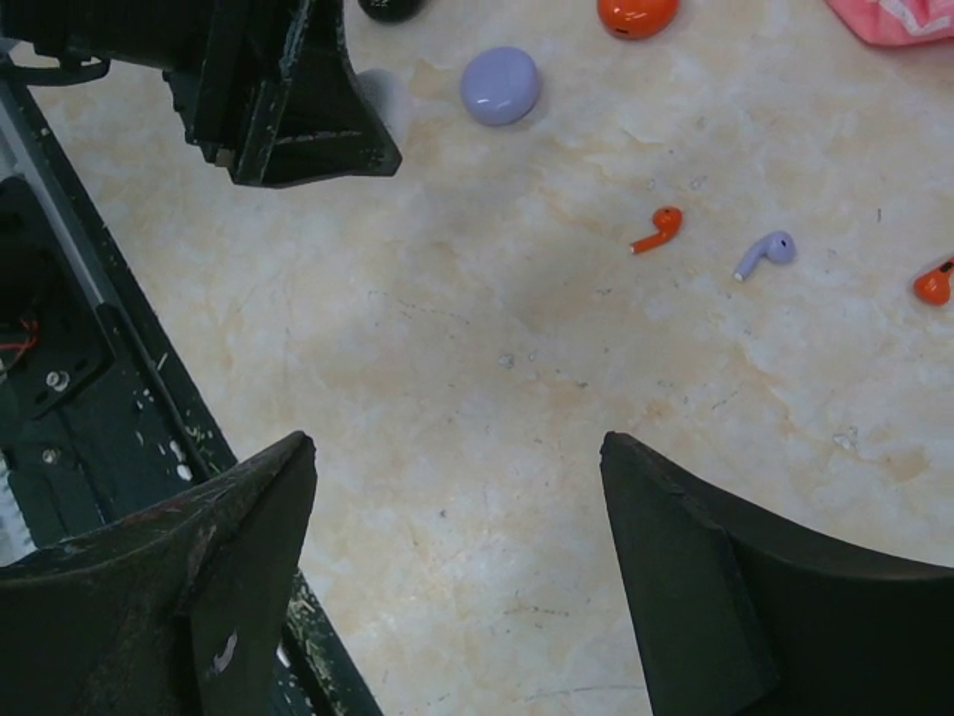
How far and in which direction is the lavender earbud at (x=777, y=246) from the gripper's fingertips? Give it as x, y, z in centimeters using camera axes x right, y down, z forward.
(15.7, -7.9, 14.7)

